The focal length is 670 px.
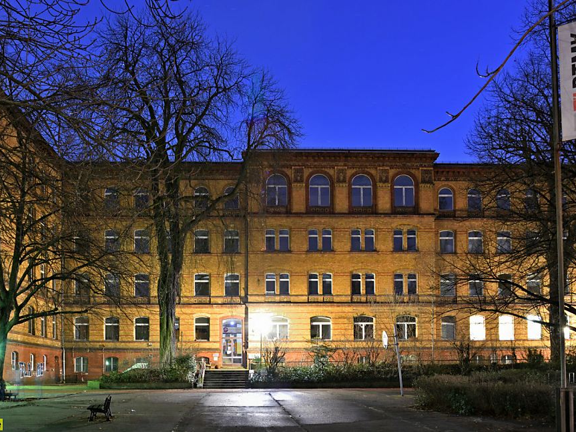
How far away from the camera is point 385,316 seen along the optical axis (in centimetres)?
4968

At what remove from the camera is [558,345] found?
27.4 meters

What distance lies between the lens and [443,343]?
50117 millimetres

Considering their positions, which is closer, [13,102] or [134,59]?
[13,102]

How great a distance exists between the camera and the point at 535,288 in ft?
154

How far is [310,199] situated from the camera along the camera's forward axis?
168 feet

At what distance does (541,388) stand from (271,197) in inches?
1370

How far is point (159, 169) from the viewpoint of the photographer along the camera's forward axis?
8008 millimetres

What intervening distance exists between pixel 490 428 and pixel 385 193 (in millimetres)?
37593

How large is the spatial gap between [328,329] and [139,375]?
814 inches

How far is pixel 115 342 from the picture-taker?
162 feet

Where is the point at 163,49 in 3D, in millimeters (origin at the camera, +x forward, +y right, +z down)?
(26312, -4924, -6583)

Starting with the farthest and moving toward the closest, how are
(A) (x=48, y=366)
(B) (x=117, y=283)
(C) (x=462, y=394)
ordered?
(A) (x=48, y=366) → (B) (x=117, y=283) → (C) (x=462, y=394)

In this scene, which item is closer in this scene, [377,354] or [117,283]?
[117,283]

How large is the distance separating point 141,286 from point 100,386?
64.5 feet

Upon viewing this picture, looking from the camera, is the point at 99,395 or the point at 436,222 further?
the point at 436,222

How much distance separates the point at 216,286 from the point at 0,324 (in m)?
27.8

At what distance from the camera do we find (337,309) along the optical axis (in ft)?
165

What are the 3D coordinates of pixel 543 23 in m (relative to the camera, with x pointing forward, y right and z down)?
(19.32, 7.29, -5.48)

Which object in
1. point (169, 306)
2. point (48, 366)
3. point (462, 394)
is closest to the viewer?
point (462, 394)

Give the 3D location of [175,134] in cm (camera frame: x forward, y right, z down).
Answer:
(2955, -497, -361)

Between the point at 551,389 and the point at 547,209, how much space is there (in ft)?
34.4

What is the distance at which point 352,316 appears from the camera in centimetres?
5012
